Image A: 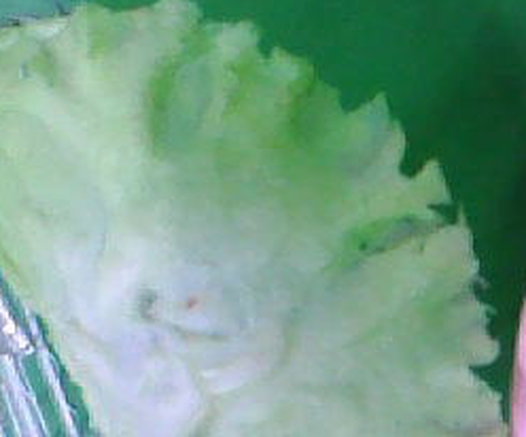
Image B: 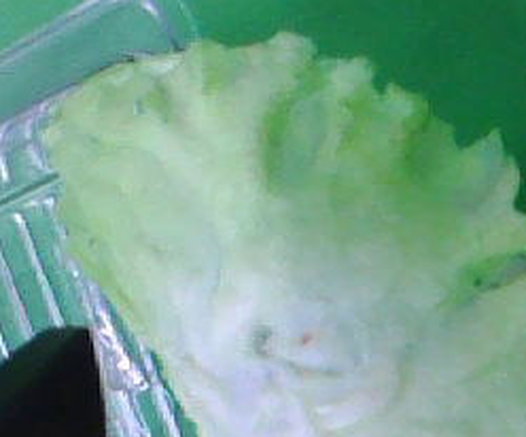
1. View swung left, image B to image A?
No
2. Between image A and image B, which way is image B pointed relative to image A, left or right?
Left
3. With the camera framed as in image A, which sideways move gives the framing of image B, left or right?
Left
